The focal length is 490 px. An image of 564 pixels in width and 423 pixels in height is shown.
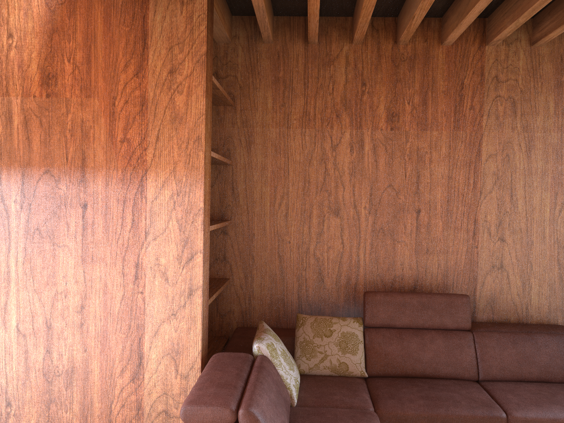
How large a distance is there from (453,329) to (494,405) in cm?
54

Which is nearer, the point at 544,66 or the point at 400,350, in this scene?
the point at 400,350

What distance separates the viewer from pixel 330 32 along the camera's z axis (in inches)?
122

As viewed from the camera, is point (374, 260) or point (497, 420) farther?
point (374, 260)

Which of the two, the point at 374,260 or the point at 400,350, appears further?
the point at 374,260

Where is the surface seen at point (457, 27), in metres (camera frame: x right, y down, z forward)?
(0.94, -1.05, 2.75)

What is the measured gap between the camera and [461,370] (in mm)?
2748

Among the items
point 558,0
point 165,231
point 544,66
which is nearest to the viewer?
point 165,231

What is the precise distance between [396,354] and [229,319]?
42.5 inches

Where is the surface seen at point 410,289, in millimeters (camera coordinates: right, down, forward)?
(769, 481, 3127)

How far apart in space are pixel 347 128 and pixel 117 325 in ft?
5.86

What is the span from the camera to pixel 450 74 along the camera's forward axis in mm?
3074

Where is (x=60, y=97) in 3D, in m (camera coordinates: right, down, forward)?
(-1.09, -0.55, 2.32)

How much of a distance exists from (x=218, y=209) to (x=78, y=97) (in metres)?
1.12

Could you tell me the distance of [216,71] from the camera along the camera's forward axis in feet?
10.3

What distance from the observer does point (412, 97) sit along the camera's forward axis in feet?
10.1

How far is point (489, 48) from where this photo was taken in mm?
3061

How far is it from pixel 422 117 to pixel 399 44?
0.48 meters

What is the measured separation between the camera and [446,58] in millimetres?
3072

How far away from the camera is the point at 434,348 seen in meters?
2.80

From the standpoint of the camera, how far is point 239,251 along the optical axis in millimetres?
3162

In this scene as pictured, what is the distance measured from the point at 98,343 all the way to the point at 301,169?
1555mm

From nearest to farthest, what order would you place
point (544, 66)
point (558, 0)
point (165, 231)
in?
point (165, 231) → point (558, 0) → point (544, 66)
